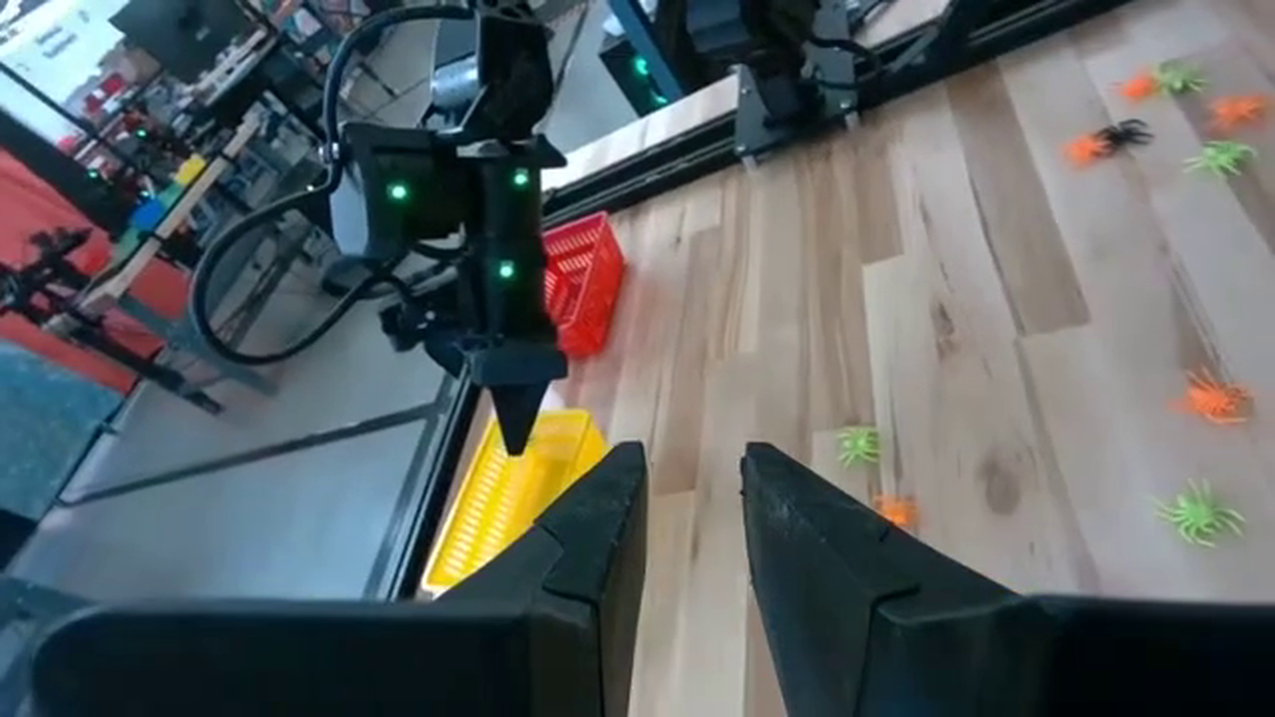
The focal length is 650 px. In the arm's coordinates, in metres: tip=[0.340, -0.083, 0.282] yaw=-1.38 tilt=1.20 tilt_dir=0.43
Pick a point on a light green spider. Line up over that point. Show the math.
Light green spider: at (1198, 514)
Where the gripper would land: below the picture
Error right in the picture ≈ 0.125 m
Error up in the picture ≈ 0.102 m
Picture right, in the arm's axes = (cos(yaw), sin(yaw)) = (cos(-1.38), sin(-1.38)) = (0.190, -0.982)
Picture up, in the arm's axes = (-sin(yaw), cos(yaw)) = (0.982, 0.190)
Move = error right * picture right + error up * picture up = 0.125 * (0.190, -0.982) + 0.102 * (0.982, 0.190) = (0.124, -0.103) m
New position = tip + move = (0.340, -0.083) + (0.124, -0.103) = (0.464, -0.186) m
Length of the move = sqrt(0.124^2 + (-0.103)^2) = 0.161 m
Lined up before the move (within 0.02 m)? 0.161 >= 0.02, so no
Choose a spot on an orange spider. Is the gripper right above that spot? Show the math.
Orange spider: at (1216, 399)
Where the gripper would land: below the picture
Error right in the picture ≈ 0.161 m
Error up in the picture ≈ 0.157 m
Picture right, in the arm's axes = (cos(yaw), sin(yaw)) = (cos(-1.38), sin(-1.38)) = (0.190, -0.982)
Picture up, in the arm's axes = (-sin(yaw), cos(yaw)) = (0.982, 0.190)
Move = error right * picture right + error up * picture up = 0.161 * (0.190, -0.982) + 0.157 * (0.982, 0.190) = (0.185, -0.128) m
New position = tip + move = (0.340, -0.083) + (0.185, -0.128) = (0.525, -0.211) m
Length of the move = sqrt(0.185^2 + (-0.128)^2) = 0.225 m
Lined up (within 0.02 m)? 0.225 >= 0.02, so no
